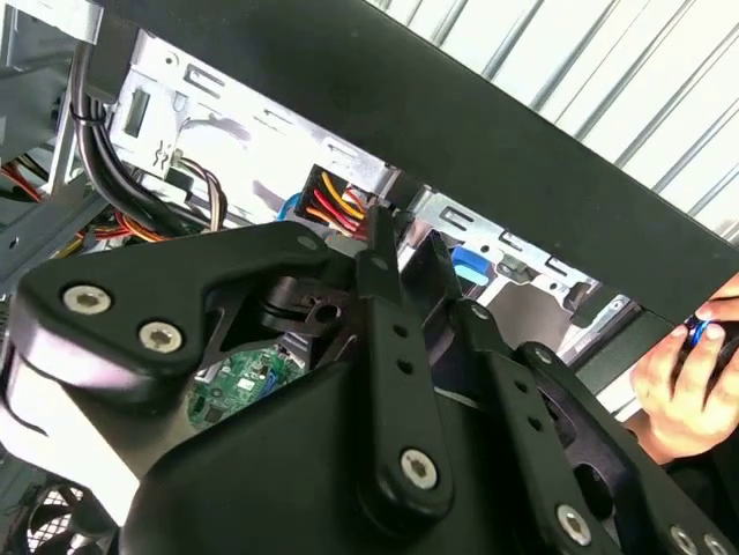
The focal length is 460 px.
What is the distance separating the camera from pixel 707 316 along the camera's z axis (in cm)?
36.6

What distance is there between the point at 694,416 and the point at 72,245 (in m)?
0.520

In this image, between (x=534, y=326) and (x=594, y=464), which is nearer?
(x=594, y=464)

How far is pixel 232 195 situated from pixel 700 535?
31.5 centimetres

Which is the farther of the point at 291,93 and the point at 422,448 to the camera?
the point at 291,93

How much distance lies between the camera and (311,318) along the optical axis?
115 mm

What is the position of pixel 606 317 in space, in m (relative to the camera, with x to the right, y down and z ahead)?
(0.097, 0.017, 0.185)

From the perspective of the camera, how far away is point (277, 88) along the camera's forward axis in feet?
0.431

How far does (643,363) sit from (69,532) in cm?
49.7

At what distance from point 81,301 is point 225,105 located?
87 mm

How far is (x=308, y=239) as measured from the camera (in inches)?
4.53

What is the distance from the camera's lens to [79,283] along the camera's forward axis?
7.1 centimetres

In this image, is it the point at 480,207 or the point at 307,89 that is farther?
the point at 480,207

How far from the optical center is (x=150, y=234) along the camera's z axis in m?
0.237

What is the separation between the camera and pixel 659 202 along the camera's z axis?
5.96 inches

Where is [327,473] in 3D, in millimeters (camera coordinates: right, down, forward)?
(-6, 29, 66)

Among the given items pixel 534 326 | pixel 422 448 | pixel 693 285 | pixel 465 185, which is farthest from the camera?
pixel 534 326

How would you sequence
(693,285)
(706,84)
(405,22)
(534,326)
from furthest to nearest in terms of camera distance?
(706,84) → (405,22) → (534,326) → (693,285)

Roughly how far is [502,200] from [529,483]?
0.326ft

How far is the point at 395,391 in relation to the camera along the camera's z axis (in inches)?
3.02

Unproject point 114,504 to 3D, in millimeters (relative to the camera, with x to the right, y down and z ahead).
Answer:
(-37, 33, 65)

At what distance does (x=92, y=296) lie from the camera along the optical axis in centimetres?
7.0
